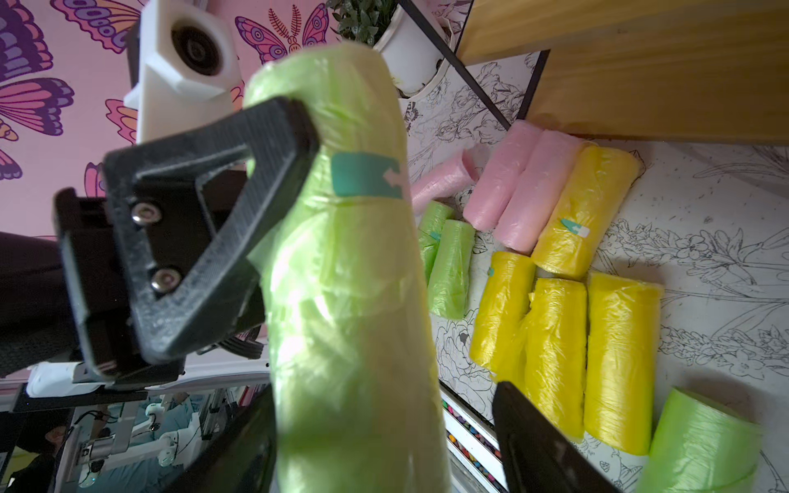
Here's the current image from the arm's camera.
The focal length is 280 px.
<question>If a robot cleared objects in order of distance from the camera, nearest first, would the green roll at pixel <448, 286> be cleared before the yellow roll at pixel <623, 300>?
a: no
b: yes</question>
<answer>a</answer>
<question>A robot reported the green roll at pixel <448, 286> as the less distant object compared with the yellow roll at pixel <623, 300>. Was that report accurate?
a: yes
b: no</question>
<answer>b</answer>
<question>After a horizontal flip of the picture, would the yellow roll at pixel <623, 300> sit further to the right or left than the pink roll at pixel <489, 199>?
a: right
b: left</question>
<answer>b</answer>
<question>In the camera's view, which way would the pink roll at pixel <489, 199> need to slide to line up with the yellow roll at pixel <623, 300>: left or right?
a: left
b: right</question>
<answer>b</answer>
